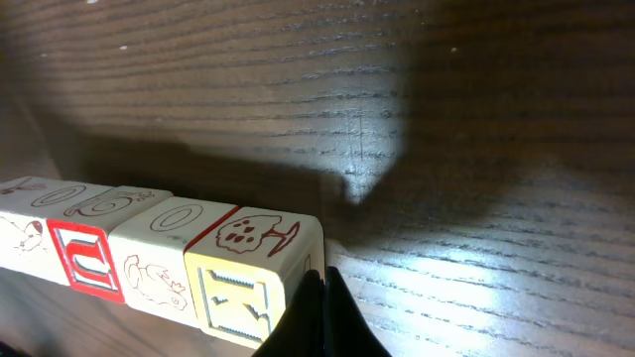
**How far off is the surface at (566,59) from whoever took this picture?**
6cm

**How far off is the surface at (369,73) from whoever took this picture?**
8cm

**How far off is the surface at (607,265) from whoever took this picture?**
7cm

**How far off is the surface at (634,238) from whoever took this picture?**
7cm

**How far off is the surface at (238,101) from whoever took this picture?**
10cm

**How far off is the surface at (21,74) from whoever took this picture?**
14cm

